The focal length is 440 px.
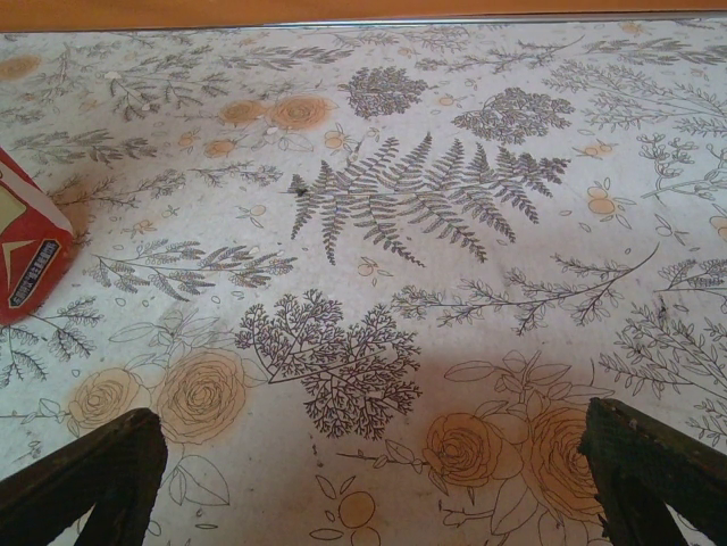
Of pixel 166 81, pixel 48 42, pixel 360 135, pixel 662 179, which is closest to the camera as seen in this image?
pixel 662 179

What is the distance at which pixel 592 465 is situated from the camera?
93mm

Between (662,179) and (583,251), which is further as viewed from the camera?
(662,179)

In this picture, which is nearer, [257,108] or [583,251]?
[583,251]

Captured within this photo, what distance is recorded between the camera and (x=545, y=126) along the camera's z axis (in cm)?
26.5

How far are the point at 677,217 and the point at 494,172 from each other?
0.301 feet

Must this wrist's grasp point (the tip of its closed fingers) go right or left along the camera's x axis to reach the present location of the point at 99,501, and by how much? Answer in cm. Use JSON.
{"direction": "left", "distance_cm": 4.8}

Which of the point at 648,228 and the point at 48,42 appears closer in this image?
the point at 648,228

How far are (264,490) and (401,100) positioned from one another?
0.243m

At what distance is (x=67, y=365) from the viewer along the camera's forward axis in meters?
0.192

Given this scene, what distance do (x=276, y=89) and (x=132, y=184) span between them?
0.395 ft

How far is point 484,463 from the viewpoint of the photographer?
156mm

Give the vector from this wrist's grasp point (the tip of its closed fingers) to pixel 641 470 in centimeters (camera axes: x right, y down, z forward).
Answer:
(4.6, 0.1, -2.0)

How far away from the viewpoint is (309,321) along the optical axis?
0.196 m

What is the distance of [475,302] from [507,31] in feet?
0.829

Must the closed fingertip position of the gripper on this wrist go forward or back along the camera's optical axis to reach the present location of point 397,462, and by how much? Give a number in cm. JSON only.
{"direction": "forward", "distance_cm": 6.3}

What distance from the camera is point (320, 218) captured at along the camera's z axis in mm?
233

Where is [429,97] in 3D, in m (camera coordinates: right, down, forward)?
(0.043, -0.119, 0.292)

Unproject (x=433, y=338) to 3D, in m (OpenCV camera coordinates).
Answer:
(0.029, 0.026, 0.187)

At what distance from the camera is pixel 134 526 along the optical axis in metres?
0.084

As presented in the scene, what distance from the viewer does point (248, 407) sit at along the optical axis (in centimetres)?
17.5

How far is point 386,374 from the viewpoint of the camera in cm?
17.9

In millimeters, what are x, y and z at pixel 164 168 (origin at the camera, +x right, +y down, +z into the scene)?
(-123, -66, 268)

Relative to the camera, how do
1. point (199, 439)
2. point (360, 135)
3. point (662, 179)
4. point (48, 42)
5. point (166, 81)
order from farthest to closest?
point (48, 42) > point (166, 81) > point (360, 135) > point (662, 179) > point (199, 439)

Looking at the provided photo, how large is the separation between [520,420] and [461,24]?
0.315m

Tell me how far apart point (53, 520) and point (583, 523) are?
148mm

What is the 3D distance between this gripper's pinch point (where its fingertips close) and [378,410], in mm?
77
